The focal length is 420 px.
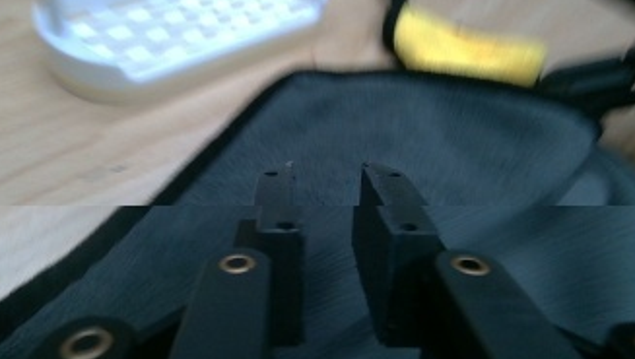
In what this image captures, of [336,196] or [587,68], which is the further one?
[587,68]

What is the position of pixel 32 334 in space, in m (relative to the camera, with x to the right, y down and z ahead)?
(-0.082, 0.045, 0.115)

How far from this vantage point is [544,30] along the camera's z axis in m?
0.345

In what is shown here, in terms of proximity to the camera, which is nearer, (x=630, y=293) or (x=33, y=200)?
(x=33, y=200)

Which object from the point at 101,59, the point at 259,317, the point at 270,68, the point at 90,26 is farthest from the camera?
the point at 270,68

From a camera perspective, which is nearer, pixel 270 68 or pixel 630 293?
pixel 630 293

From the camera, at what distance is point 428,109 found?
0.220 metres

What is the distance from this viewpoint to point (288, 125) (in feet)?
0.682

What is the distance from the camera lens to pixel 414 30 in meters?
0.264

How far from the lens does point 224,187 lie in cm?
18.1

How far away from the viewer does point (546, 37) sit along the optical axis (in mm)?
337

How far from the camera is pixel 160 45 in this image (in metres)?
0.208

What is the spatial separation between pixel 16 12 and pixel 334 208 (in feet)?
0.656

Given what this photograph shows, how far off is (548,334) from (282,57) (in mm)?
216

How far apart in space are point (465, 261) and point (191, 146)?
0.484 ft

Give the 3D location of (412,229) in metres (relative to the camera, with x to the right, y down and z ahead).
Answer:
(0.018, 0.009, 0.081)

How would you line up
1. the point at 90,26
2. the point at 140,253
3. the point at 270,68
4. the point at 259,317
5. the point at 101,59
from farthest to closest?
the point at 270,68, the point at 90,26, the point at 101,59, the point at 140,253, the point at 259,317

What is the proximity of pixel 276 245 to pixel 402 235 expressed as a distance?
2.3 centimetres

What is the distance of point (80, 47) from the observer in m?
0.175

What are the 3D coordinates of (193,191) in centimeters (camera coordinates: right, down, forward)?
(-5.3, 0.5, 17.8)

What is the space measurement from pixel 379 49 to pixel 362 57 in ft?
0.058

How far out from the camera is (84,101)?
0.191 meters

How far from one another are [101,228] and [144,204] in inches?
0.73
